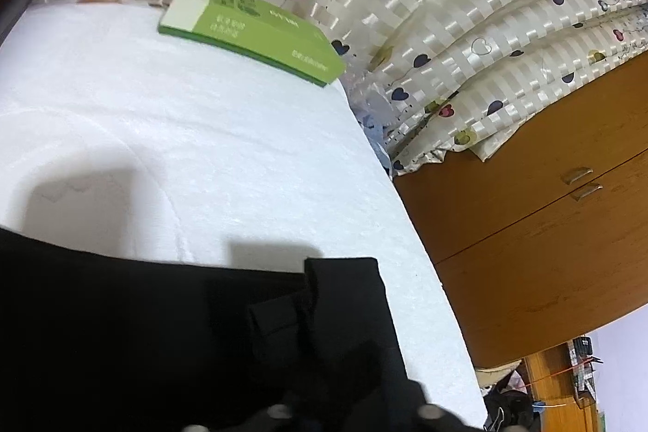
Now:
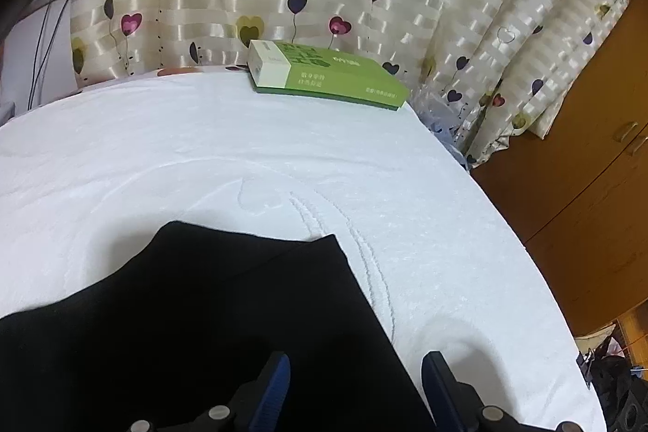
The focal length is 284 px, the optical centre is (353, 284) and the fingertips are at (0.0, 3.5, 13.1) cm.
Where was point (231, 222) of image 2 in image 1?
[15, 210]
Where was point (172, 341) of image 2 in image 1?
out of view
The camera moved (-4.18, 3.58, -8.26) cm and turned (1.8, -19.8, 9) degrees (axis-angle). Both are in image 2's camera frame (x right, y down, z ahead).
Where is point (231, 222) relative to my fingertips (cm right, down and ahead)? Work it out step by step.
In image 1: (15, 210)
Lens distortion: noticeable, but triangulation still works here
With the camera's turn undone = (15, 210) rotated by (-1.8, 19.8, -9) degrees = (184, 270)
Shift in y = 270 − 222 = 48 px
Pixels from centre = 270 − 284 = -14 px
Depth = (focal length × move down − pixels from centre × move ahead) / shift = (284 × 3.58 − (-14) × (-8.26)) / 48 = (1016.72 − 115.64) / 48 = 901.08 / 48 = 18.8 cm
Right of the camera ≈ -8.8 cm
Down from the camera ≈ -4.5 cm
Offset = (right, down, depth) − fingertips = (-8.8, -4.5, 18.8) − (0.0, 3.5, 13.1) = (-8.8, -8.0, 5.7) cm
Between the fingers? no
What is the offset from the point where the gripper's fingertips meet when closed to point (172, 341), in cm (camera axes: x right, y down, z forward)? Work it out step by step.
In image 1: out of view, so can't triangulate
Depth by eye ≈ 12.3 cm
Right of the camera ≈ -9.4 cm
Down from the camera ≈ 3.0 cm
Offset = (right, down, depth) − fingertips = (-9.4, 3.0, 12.3) − (0.0, 3.5, 13.1) = (-9.4, -0.5, -0.8) cm
Between the fingers? no
